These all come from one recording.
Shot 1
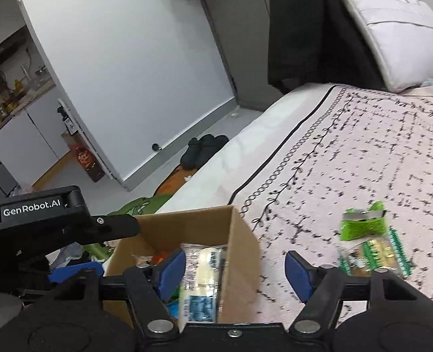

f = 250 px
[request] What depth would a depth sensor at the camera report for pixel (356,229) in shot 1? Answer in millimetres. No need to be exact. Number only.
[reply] 254
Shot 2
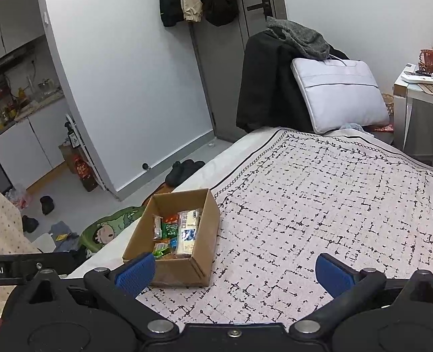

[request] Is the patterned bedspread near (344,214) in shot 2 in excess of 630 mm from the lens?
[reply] No.
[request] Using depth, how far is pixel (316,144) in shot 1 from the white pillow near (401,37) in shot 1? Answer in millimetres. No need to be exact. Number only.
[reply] 354
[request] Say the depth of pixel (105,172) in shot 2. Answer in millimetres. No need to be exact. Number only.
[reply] 1488
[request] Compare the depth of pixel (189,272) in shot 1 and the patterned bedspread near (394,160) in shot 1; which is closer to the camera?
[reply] pixel (189,272) in shot 1
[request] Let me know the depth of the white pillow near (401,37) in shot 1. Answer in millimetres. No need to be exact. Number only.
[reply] 377
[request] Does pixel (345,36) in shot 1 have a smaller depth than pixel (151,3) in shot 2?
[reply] Yes.
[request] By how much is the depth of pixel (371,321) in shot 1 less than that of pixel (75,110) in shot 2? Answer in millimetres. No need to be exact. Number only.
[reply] 1232
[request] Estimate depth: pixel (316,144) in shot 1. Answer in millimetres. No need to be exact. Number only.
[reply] 398
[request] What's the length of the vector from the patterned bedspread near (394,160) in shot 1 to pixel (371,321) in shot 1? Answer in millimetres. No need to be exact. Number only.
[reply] 352
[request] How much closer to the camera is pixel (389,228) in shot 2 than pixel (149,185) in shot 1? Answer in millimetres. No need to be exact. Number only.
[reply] 892
